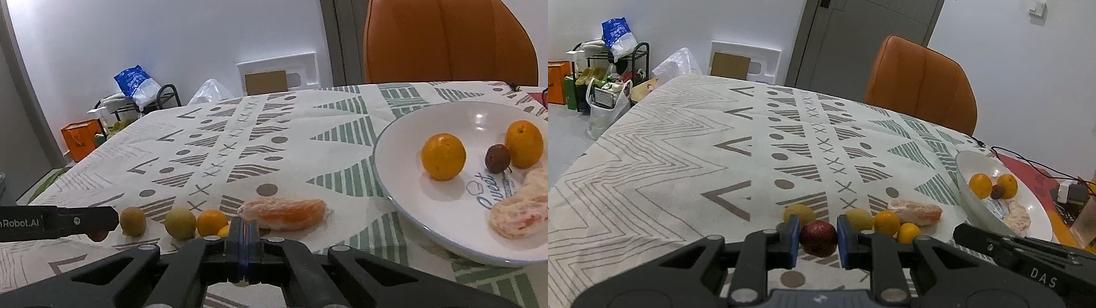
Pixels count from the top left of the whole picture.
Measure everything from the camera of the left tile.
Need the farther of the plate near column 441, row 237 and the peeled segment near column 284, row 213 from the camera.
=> It would be the peeled segment.
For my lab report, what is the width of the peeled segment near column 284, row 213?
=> Around 1.0 inches, I'd say.
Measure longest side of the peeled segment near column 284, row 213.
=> Probably 2.7 inches.
